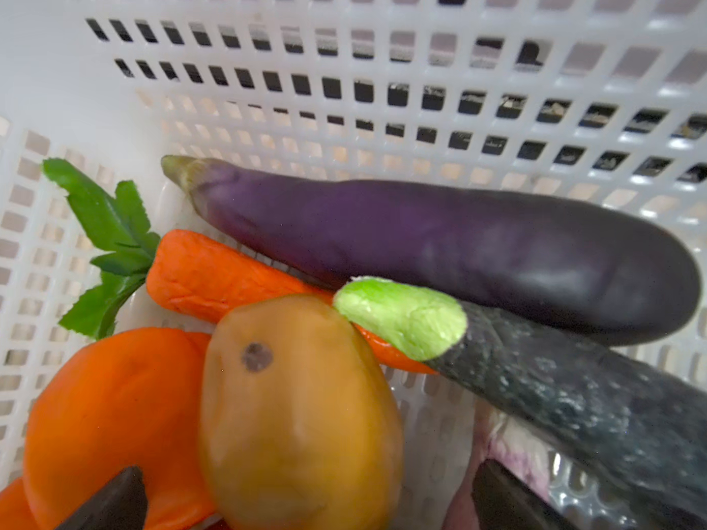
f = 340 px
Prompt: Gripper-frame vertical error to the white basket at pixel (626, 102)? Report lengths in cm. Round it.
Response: up by 9 cm

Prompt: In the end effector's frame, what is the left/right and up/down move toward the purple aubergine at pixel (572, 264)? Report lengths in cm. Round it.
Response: right by 7 cm and up by 5 cm

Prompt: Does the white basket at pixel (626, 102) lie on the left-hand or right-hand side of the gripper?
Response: right

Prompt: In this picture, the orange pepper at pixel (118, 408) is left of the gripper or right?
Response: left

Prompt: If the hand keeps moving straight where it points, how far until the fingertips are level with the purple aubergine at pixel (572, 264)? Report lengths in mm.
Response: 24 mm

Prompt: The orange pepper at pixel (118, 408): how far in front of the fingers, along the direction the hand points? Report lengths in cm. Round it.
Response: 2 cm

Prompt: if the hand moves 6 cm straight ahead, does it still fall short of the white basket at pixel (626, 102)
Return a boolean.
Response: false

